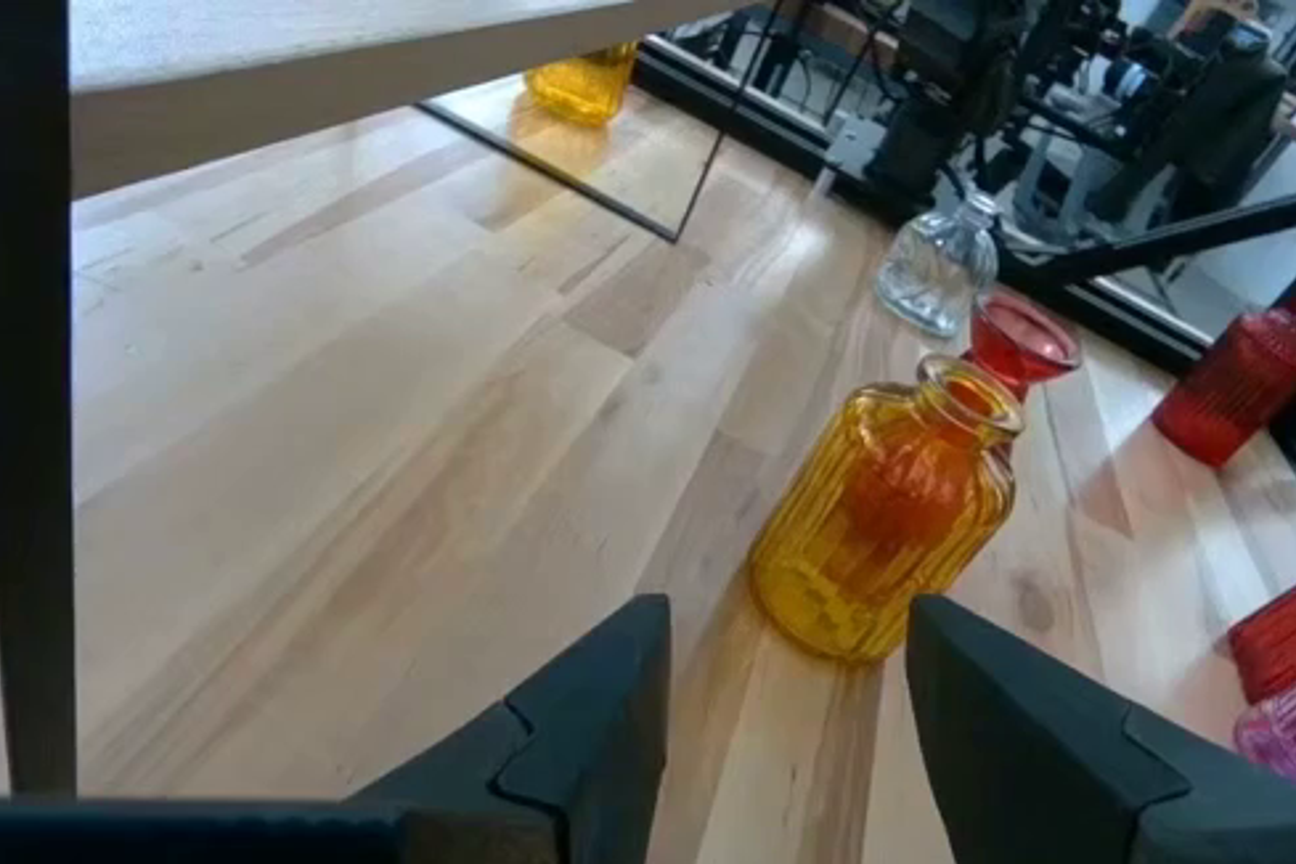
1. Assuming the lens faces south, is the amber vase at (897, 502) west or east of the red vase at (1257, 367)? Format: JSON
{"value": "east"}
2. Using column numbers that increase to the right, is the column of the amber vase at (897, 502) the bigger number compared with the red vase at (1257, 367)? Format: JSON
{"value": "no"}
